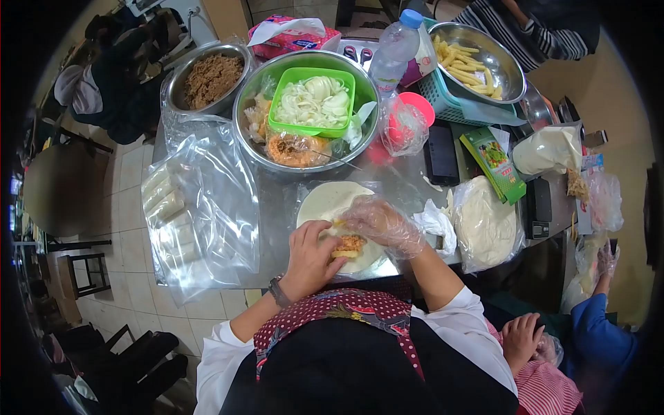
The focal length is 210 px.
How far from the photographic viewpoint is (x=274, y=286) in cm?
33.7

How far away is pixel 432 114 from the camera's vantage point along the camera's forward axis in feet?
1.031

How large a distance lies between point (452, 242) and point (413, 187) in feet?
0.461

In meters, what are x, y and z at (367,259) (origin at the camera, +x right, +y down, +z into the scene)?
(0.058, 0.079, 0.386)

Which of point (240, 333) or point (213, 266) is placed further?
point (213, 266)

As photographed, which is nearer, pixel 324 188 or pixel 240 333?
pixel 240 333

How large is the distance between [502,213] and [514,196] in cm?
5.3

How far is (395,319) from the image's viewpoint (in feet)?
0.787

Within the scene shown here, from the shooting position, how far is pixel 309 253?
0.328 metres

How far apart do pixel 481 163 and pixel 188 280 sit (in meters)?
0.683

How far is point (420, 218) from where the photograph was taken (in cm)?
40.0

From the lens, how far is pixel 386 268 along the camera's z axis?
1.285 ft

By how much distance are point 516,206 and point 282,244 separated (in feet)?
1.920

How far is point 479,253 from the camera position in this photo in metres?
0.386

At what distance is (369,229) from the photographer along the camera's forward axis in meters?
0.334

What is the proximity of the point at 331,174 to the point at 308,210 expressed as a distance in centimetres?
7.9

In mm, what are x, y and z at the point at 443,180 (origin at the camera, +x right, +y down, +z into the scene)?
(229, -77, 410)

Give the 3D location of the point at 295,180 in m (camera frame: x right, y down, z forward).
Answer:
(-0.077, -0.068, 0.392)

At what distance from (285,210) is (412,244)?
0.234 meters

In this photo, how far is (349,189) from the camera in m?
0.397
